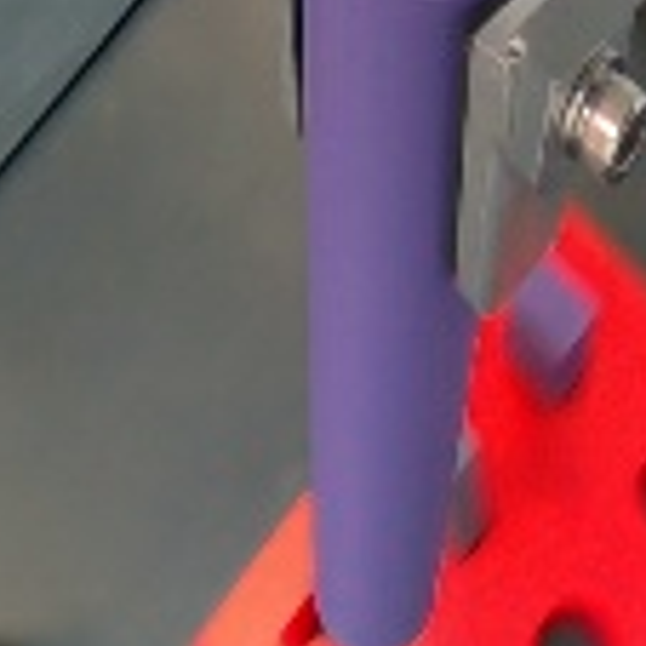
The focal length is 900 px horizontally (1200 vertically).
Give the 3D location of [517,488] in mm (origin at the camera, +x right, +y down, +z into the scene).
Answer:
(85, 55, 386)

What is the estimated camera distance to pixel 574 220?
16.36 inches

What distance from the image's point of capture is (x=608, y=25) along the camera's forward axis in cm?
10.6

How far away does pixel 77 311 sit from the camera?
0.51 metres

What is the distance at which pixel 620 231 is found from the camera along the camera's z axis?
460 millimetres

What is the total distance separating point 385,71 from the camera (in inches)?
4.75

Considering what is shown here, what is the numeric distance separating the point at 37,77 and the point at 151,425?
18.0cm

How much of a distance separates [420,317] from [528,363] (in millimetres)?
241

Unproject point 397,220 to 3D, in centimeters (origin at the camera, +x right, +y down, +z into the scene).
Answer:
(1.2, -1.2, 13.6)

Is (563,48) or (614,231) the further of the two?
(614,231)

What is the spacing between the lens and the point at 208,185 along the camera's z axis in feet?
1.69

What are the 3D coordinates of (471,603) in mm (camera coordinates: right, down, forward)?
(64, 90, 377)

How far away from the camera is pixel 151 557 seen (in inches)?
18.23

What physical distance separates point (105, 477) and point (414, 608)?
0.973 feet

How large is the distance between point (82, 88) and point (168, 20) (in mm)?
61

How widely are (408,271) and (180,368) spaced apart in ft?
1.18

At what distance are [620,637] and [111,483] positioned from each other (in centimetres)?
26.5

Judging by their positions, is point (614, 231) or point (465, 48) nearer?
point (465, 48)

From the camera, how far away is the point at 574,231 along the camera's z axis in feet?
1.36

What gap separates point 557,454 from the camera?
0.39 metres
